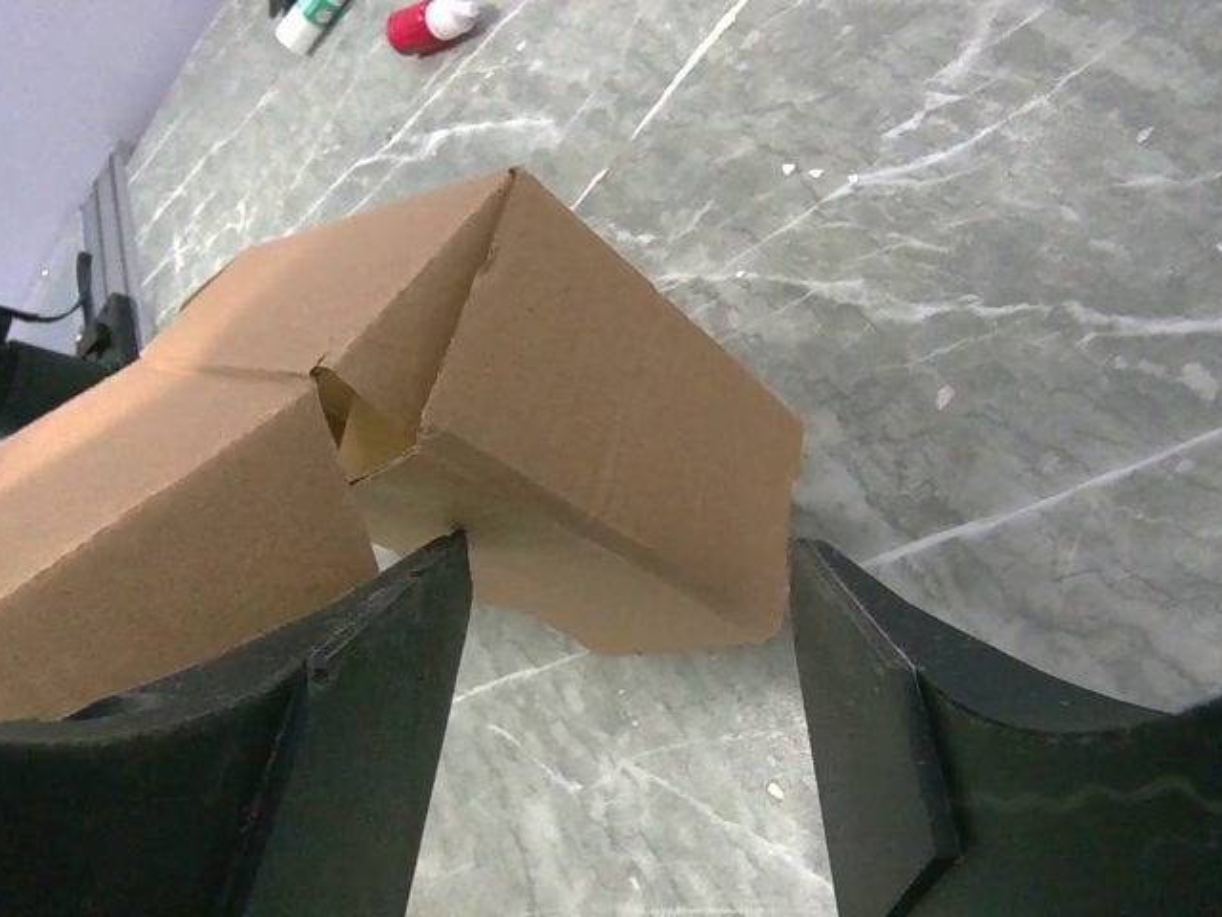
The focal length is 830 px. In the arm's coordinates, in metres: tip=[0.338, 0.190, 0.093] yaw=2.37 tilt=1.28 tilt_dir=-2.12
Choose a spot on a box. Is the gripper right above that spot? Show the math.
Box: at (424, 377)
Spot straight below the gripper: (668, 568)
Error right in the image ≈ -0.010 m
Error up in the image ≈ 0.023 m
Image right, in the arm's axes = (cos(yaw), sin(yaw)) = (cos(2.37), sin(2.37)) = (-0.717, 0.697)
Image up, in the arm's axes = (-sin(yaw), cos(yaw)) = (-0.697, -0.717)
Move = error right × image right + error up × image up = -0.010 × (-0.717, 0.697) + 0.023 × (-0.697, -0.717) = (-0.009, -0.023) m
Goal = tip + move = (0.338, 0.190) + (-0.009, -0.023) = (0.329, 0.167) m
Length of the move = √((-0.009)² + (-0.023)²) = 0.025 m
Lined up (within 0.02 m)? 0.025 ≥ 0.02, so no
